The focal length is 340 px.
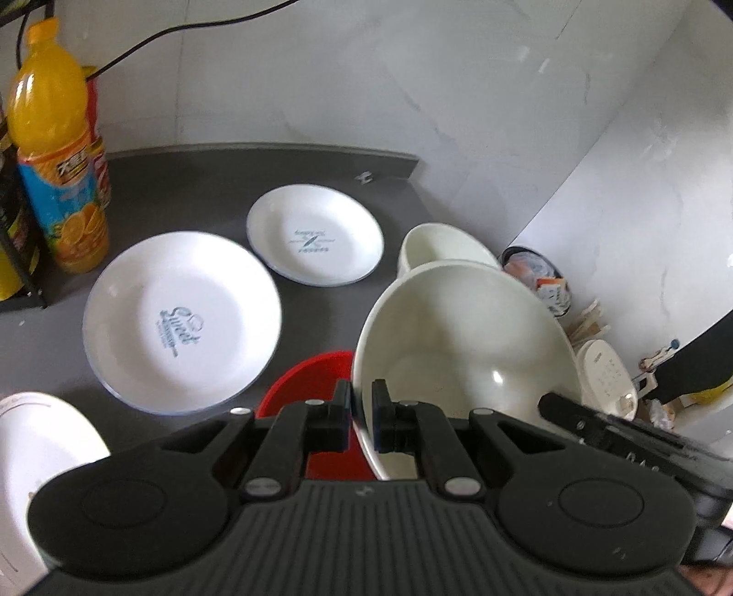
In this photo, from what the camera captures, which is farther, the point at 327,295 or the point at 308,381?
the point at 327,295

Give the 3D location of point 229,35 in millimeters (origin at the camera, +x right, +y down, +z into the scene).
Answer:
(-165, -332, 294)

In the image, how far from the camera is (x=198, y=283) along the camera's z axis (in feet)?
1.133

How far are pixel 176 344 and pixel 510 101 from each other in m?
0.682

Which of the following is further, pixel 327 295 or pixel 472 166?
pixel 472 166

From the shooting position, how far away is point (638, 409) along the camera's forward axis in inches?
38.25

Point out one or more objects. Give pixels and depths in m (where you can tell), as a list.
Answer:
- red bowl (312,385): 0.279 m
- orange juice bottle (51,147)

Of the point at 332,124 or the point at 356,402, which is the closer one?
the point at 356,402

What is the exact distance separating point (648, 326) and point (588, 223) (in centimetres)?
33.5

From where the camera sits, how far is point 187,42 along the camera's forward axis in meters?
0.278

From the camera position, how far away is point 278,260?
39.7 cm

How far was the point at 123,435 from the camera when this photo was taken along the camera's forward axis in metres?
0.241

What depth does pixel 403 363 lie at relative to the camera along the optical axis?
0.204m

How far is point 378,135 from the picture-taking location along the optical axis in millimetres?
528

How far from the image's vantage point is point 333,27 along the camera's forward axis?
33.4 centimetres

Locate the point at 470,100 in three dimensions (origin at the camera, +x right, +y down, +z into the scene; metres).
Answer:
(0.192, -0.371, 0.513)

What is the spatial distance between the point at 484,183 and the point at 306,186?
0.480 meters

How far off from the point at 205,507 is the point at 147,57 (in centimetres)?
46.8
